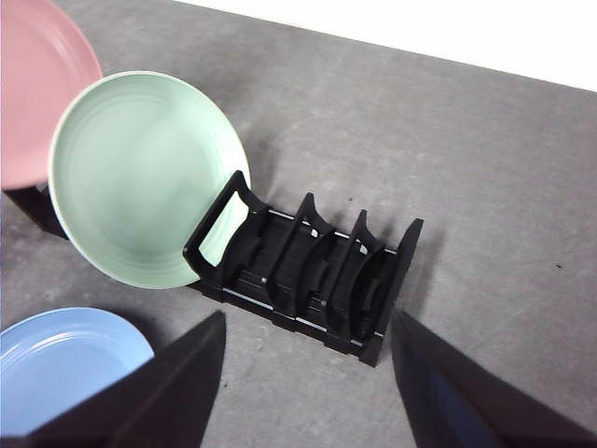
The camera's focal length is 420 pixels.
- Along the approach axis only, how far from the fingertips to the green plate at (141, 178)?
- Approximately 11 inches
- In the approach direction, what's the distance between the fingertips and the blue plate at (56, 365)?
- Approximately 8 inches
- How far is it from the fingertips to the pink plate at (37, 84)?
- Approximately 17 inches
- Give me the side offset to the blue plate at (56, 365), measured from the fingertips.
- Left 9 inches
- is the green plate at (141, 178) left of the jaws
- Yes
- To point my fingers straight at the blue plate at (56, 365), up or down in my image?
- Down
